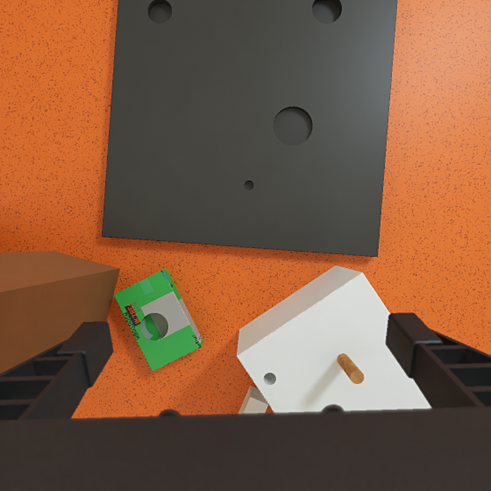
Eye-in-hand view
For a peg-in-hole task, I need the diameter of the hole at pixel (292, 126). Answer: 29 mm.
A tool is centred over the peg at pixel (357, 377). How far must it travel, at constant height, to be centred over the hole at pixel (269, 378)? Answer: 44 mm.
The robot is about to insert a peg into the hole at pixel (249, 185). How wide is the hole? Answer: 7 mm.
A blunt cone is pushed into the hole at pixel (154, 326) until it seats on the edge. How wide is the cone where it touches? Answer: 20 mm.
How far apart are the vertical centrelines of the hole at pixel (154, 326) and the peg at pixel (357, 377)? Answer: 124 mm.
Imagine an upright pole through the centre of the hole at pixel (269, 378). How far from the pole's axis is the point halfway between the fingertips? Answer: 46 mm.
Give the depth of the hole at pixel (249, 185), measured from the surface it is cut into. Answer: 4 mm.
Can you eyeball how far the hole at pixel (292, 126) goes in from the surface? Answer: 4 mm.
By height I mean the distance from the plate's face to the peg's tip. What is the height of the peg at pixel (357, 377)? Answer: 26 mm.
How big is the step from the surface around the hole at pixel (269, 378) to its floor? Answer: 8 mm.
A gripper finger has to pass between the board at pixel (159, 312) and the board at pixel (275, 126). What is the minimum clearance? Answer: 21 mm.
